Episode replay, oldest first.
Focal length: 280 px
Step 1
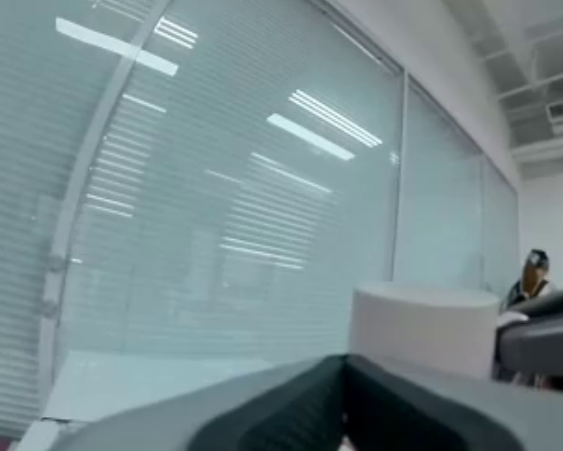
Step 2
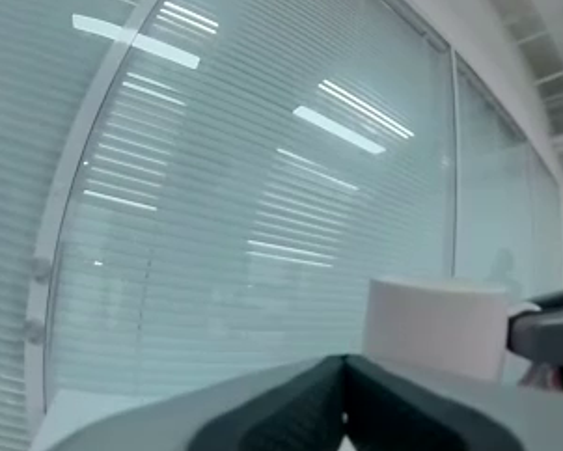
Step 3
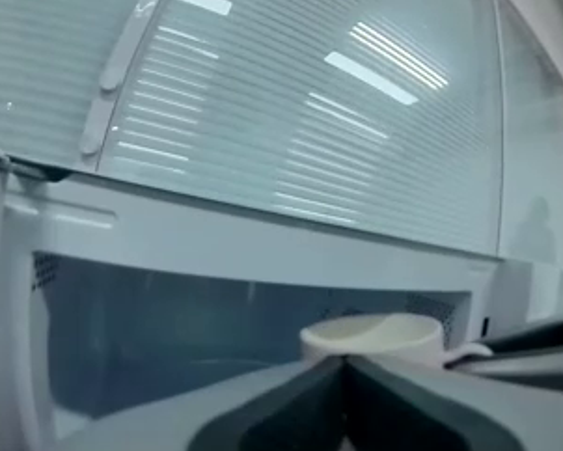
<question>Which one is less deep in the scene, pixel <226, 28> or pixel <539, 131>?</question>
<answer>pixel <226, 28></answer>
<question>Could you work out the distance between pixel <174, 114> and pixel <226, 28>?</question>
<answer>0.20 metres</answer>
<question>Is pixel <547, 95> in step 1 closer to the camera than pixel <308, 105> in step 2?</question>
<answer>no</answer>
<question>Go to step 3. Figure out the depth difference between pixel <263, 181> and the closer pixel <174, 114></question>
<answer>0.07 metres</answer>
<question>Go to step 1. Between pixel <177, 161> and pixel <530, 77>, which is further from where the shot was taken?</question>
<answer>pixel <530, 77></answer>
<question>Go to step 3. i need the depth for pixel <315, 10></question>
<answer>0.55 metres</answer>
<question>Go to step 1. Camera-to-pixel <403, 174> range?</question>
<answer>1.35 metres</answer>
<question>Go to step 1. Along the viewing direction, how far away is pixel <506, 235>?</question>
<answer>2.24 metres</answer>
